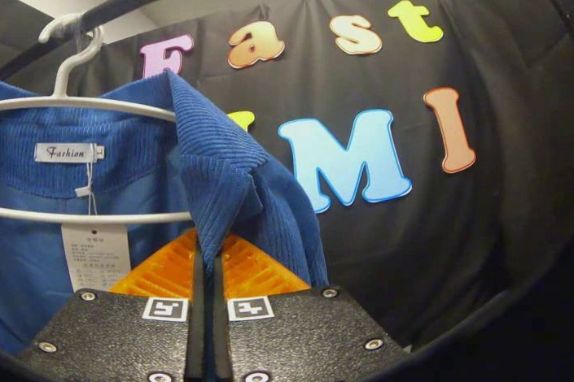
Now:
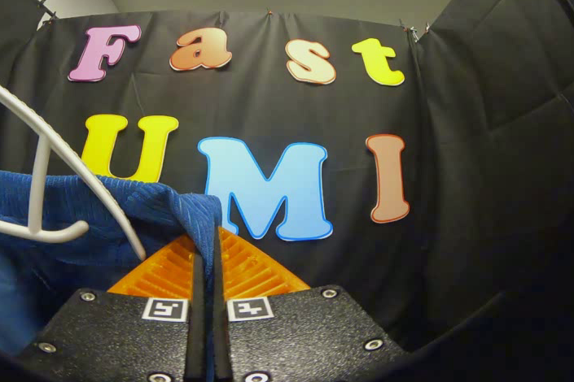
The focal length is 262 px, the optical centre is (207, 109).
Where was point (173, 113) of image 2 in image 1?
[246, 107]
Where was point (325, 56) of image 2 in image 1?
[367, 26]
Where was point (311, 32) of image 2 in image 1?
[348, 7]
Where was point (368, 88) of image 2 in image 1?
[413, 48]
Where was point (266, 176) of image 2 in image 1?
[344, 147]
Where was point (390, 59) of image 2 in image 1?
[425, 17]
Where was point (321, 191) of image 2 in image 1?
[394, 151]
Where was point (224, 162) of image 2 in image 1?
[305, 142]
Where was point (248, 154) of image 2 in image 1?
[324, 130]
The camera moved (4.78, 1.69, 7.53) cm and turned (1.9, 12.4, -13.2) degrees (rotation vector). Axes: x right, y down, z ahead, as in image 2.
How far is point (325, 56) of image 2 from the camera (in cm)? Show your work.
In image 1: (367, 26)
Lens distortion: too large to triangulate
Depth by eye ≈ 85.0 cm
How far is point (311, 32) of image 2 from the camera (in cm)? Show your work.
In image 1: (348, 7)
Lens distortion: too large to triangulate
Depth by eye ≈ 93.2 cm
